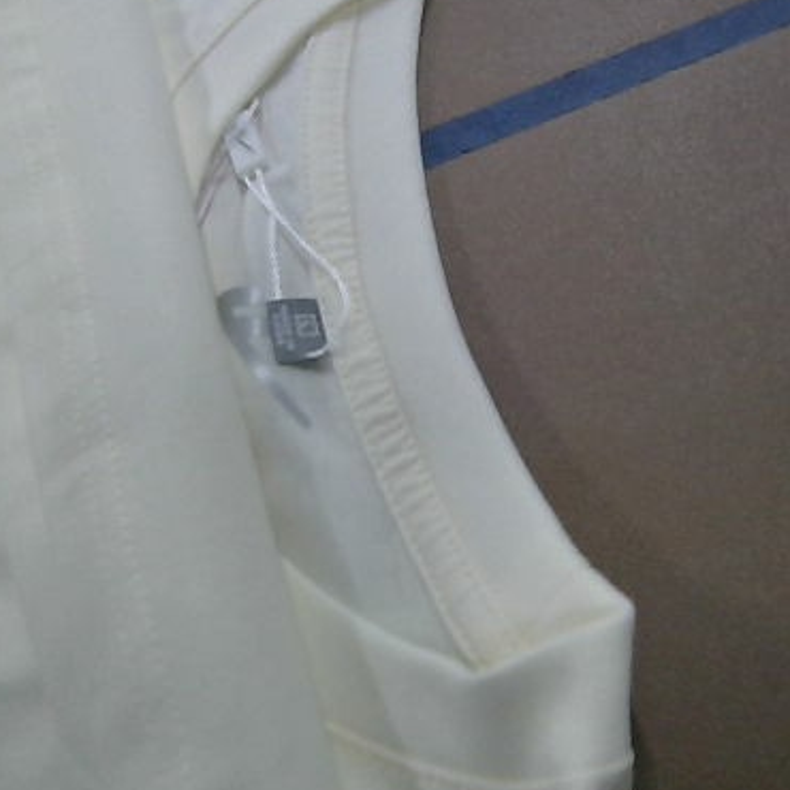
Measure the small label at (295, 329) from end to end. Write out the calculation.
Physical span ~ 1.2 cm
Edges: (269, 334), (324, 325)
Span in pixels = sqrt((324 - 269)**2 + (334 - 325)**2) = 56 px
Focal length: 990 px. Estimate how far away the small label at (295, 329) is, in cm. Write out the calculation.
Depth = focal length * physical span / span in pixels = 990 * 1.2 / 56 = 21.2 cm
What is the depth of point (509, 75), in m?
0.231
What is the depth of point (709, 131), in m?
0.216
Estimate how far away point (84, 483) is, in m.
0.196
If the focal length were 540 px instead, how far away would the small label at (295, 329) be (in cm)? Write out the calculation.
Depth = focal length * physical span / span in pixels = 540 * 1.2 / 56 = 11.6 cm
